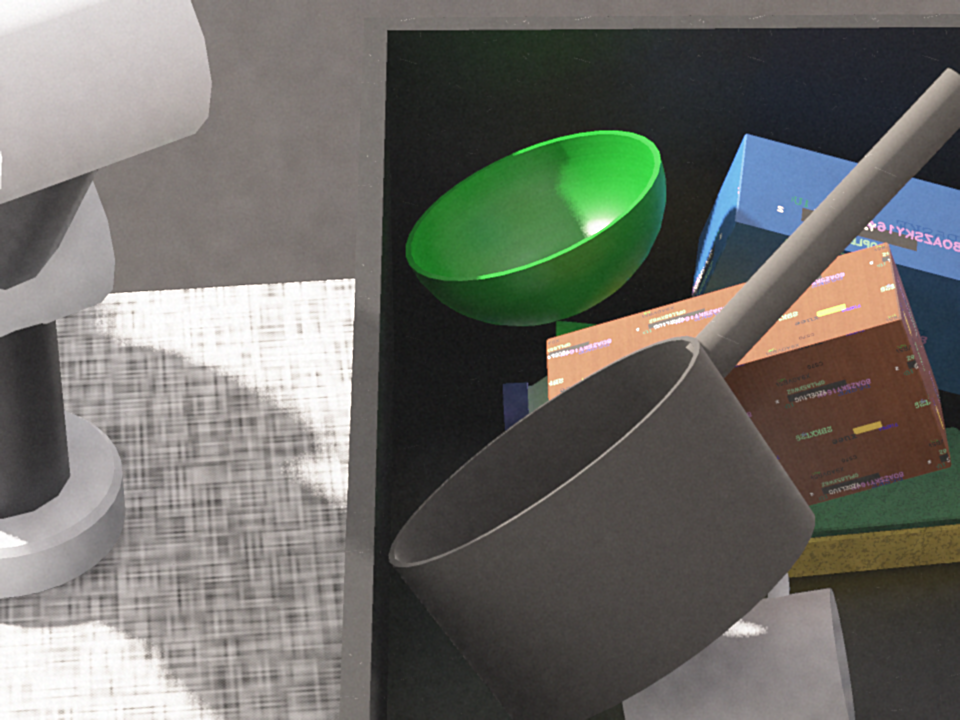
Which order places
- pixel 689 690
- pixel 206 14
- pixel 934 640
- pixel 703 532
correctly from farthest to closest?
pixel 206 14
pixel 934 640
pixel 689 690
pixel 703 532

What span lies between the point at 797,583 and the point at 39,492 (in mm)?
399

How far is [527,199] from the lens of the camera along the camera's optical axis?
1913 mm

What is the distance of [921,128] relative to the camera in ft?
5.300

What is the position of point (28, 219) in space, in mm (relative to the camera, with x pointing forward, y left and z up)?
(1711, 213, 66)

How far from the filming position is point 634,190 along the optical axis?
74.11 inches

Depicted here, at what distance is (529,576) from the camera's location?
61.04 inches

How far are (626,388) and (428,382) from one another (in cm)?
35.4

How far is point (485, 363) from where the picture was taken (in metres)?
2.041

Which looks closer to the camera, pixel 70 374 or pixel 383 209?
pixel 383 209

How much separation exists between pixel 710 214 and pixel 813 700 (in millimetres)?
337

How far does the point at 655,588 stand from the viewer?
1549 millimetres

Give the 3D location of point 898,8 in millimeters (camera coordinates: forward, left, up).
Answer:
(2411, -279, 234)

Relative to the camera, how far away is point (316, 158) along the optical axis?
7.999ft

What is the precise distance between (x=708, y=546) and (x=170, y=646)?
1.324ft

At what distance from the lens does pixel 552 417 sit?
170.1 centimetres
